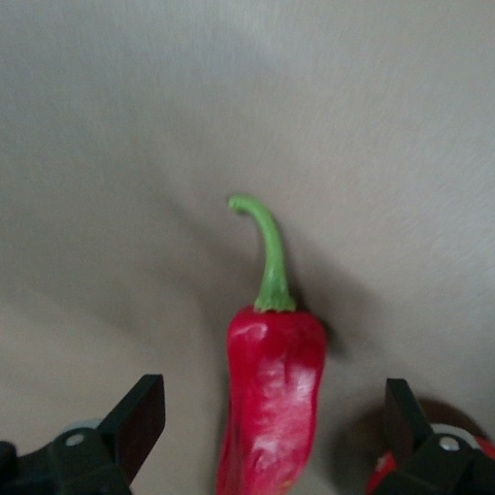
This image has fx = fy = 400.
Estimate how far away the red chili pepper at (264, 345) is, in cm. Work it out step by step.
Real size ≈ 3.7 cm
Edges: (227, 344), (325, 349)
Apparent size = √((325 − 227)² + (349 − 344)²) = 98 px
Distance from the camera = focal length × real size ÷ apparent size = 400 × 3.7 ÷ 98 = 15.1 cm
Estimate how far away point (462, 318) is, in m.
0.172
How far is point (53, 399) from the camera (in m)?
0.190
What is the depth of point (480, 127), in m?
0.154
